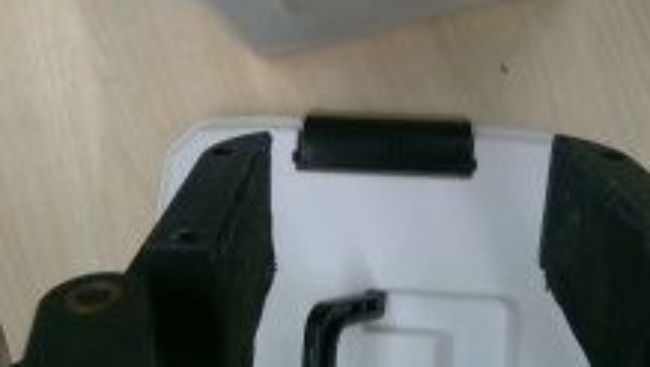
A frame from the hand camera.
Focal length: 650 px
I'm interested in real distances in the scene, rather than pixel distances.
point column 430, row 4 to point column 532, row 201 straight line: 8.6cm
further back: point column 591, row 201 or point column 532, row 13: point column 532, row 13
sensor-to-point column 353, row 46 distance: 28.3cm
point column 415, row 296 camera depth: 25.2cm
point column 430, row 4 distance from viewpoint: 25.0cm
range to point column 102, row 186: 28.6cm
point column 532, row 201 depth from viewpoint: 25.0cm
